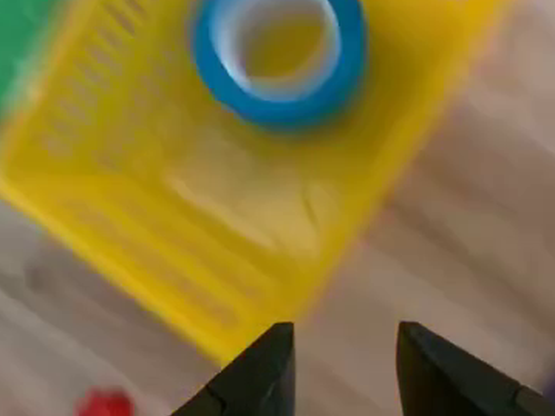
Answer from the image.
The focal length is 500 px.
To be level with the blue roll at [275, 47], the gripper must still advance 0.109 metres.
The alignment correction needed for the blue roll at [275, 47] in the gripper frame is 0.021 metres to the left and 0.064 metres up.
